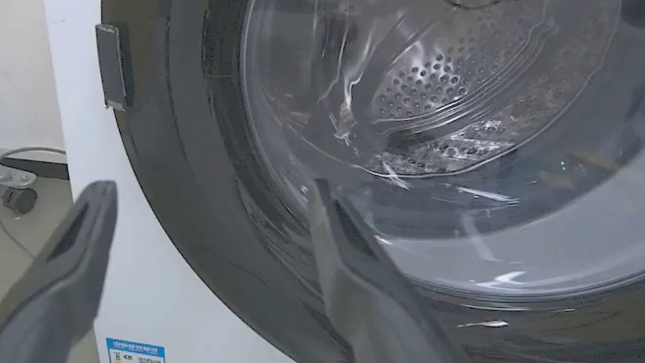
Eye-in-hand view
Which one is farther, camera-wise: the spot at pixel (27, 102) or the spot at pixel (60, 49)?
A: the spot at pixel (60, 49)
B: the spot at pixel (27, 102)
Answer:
B
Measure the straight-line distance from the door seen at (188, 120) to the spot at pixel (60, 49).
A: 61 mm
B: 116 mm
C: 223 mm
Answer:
B
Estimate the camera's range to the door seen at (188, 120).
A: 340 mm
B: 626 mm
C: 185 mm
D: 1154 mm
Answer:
A
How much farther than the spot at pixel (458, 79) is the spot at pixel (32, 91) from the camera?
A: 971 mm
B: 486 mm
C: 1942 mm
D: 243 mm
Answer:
B
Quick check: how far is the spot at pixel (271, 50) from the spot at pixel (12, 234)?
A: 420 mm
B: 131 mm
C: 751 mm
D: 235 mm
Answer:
C
